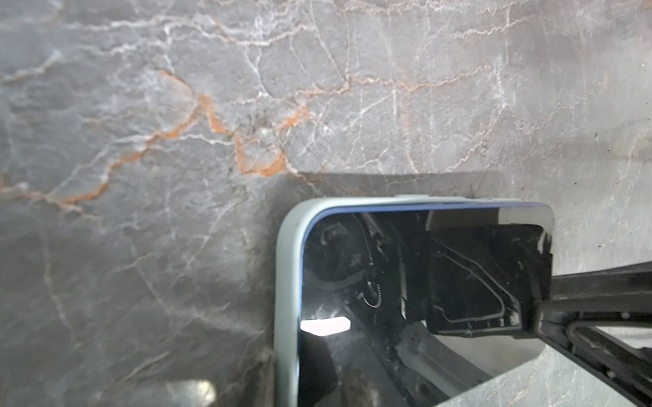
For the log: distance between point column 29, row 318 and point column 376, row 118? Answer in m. 0.113 m or so.
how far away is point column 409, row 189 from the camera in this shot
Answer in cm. That's 14.1 cm.
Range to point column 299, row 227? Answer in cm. Its depth is about 9.4 cm.
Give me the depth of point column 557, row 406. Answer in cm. It's roughly 25.5 cm from the lens.
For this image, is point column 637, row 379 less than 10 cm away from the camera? no
